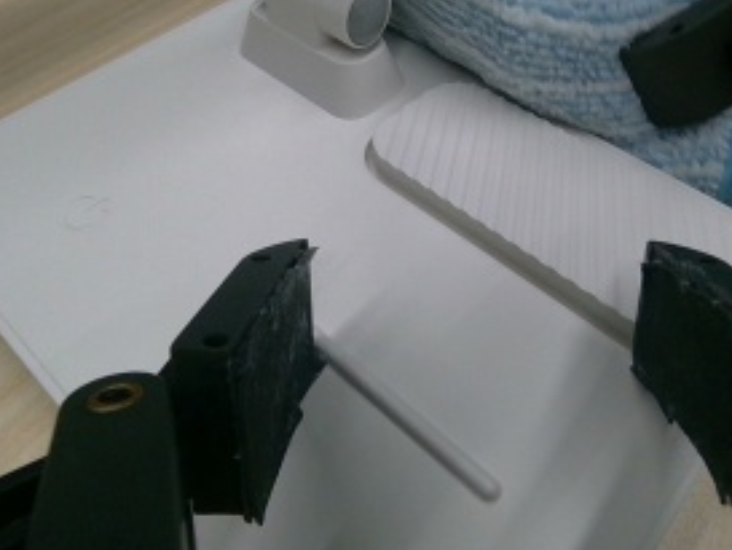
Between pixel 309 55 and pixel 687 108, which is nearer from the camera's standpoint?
pixel 687 108

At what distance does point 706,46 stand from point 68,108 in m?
0.15

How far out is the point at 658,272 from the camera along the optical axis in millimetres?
81

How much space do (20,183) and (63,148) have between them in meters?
0.01

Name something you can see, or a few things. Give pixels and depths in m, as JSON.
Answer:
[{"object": "ribbed panel", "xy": [545, 199], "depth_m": 0.123}]

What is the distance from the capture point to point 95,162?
0.465 feet

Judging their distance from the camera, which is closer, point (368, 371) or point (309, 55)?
point (368, 371)

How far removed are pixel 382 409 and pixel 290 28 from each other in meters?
0.09

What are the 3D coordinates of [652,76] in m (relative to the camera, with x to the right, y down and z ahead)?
(0.060, -0.042, 0.115)

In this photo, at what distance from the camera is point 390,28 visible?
0.524ft

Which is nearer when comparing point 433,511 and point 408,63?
point 433,511

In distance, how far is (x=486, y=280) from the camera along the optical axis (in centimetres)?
11.7

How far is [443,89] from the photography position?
0.476 feet

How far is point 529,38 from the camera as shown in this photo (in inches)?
4.95

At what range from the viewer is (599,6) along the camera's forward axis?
0.382ft

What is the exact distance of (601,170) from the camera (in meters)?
0.13

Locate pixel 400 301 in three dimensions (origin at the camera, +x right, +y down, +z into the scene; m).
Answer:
(0.007, 0.005, 0.115)

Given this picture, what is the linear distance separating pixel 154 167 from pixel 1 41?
0.341 feet
